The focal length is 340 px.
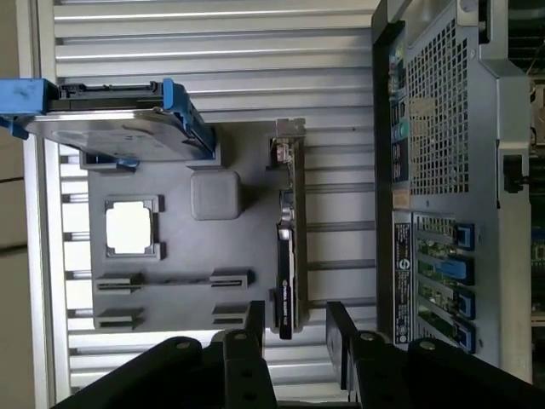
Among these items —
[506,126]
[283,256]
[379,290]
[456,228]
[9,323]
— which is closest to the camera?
[506,126]

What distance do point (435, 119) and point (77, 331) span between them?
389 millimetres

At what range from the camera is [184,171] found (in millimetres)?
335

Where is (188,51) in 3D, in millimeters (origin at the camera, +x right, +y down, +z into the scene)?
(-86, -159, 341)

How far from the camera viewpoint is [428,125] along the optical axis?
0.818 ft

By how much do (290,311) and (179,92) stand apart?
180mm

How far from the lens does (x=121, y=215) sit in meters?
0.321

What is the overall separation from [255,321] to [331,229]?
0.738 feet

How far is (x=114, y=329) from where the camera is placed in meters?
0.315

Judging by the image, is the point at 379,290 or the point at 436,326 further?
the point at 379,290

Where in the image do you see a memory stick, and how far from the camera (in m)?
(171,279), 0.338 m

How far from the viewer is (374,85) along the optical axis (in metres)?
0.322

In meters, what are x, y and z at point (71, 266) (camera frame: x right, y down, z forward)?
(-0.208, 0.060, 0.343)

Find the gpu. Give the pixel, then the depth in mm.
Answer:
[287,247], 264 mm

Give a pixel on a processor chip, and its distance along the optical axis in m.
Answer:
[130,228], 0.322 m

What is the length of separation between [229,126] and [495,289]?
0.258 m

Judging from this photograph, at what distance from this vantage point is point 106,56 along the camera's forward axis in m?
0.341

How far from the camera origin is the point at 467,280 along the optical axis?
0.645ft

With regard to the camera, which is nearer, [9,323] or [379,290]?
[379,290]

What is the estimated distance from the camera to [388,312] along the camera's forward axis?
329 mm
